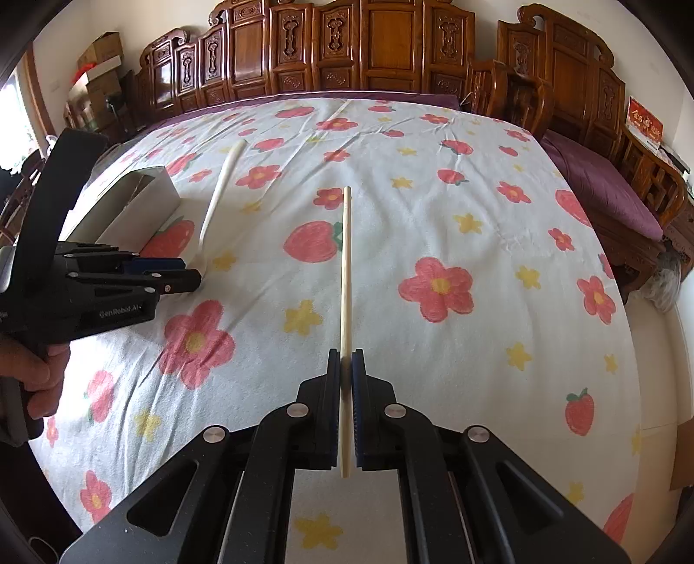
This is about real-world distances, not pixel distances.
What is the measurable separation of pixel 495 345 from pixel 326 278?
12.8cm

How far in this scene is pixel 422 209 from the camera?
234 mm

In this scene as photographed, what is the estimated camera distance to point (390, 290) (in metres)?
0.186

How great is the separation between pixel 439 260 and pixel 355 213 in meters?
0.087

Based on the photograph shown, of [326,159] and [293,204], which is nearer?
[293,204]

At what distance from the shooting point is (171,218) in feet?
0.859

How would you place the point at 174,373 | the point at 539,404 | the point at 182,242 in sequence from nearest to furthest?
1. the point at 539,404
2. the point at 174,373
3. the point at 182,242

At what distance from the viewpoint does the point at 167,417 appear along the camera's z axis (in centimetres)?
13.7

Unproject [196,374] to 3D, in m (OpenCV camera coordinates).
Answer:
(-0.101, 0.056, 0.156)

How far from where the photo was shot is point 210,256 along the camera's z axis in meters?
0.217

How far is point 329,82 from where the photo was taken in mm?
922

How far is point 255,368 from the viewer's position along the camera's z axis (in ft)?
0.517

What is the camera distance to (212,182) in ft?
0.969

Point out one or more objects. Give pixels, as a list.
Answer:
- pale chopstick (345, 277)

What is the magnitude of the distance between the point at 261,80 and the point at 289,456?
1466mm

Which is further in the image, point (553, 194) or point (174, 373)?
point (553, 194)

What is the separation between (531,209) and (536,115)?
0.461 m

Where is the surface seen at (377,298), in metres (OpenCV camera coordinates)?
(0.022, 0.004, 0.183)
